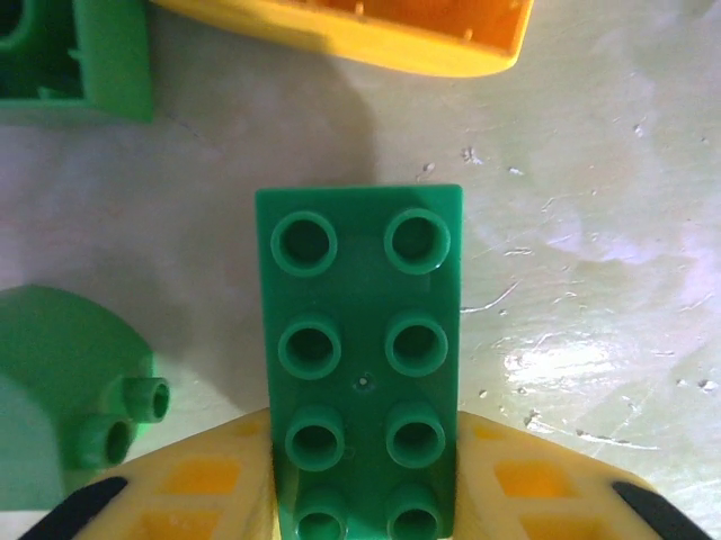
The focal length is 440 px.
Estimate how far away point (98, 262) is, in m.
0.096
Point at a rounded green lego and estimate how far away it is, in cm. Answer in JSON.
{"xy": [62, 394], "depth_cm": 7.3}
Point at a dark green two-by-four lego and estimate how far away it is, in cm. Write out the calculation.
Location: (363, 371)
Edge pixels: (266, 362), (459, 362)
Span in the image = 459 - 266 = 193 px
True span ≈ 3.2 cm
Distance = focal length · true span / span in the image = 440 · 3.2 / 193 = 7.3 cm
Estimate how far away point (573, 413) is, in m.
0.098
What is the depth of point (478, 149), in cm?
8.8
